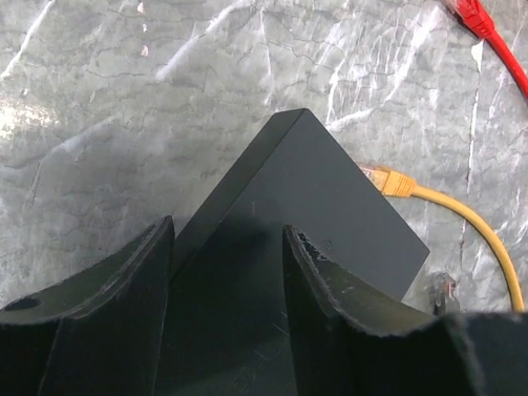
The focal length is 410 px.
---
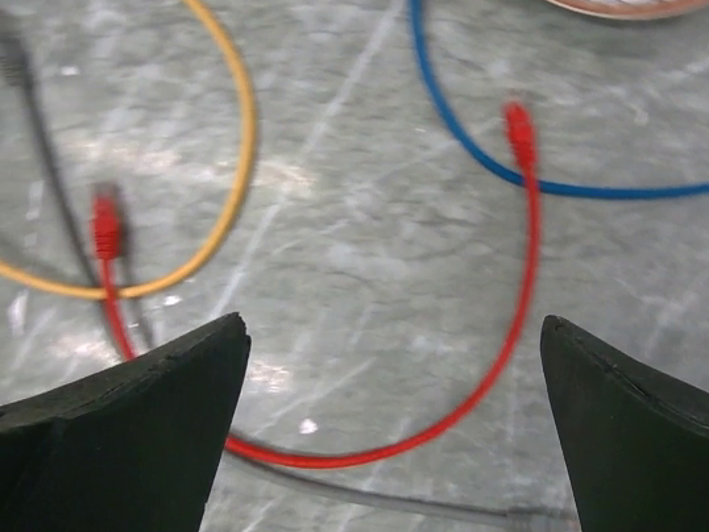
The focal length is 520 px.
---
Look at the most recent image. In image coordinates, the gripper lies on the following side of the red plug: right.
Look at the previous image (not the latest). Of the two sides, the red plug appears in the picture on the right.
